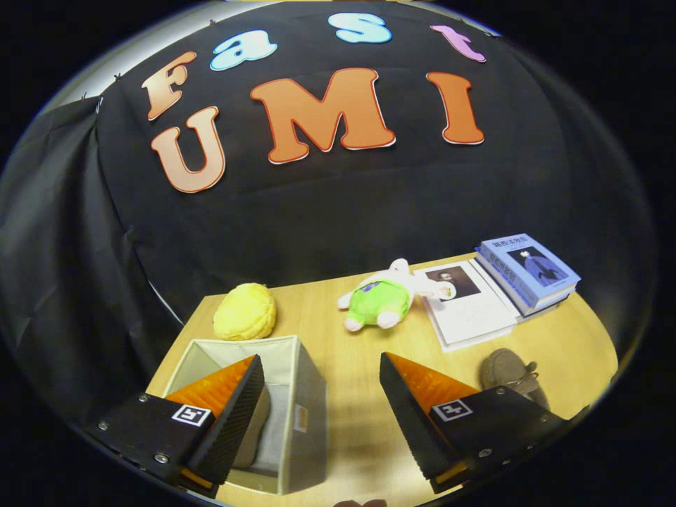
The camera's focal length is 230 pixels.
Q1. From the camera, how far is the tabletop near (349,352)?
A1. approximately 16.5 in

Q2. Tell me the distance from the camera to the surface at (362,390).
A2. approximately 12.9 in

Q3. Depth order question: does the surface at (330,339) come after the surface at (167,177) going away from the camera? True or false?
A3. false

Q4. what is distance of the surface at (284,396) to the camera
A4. approximately 12.8 in

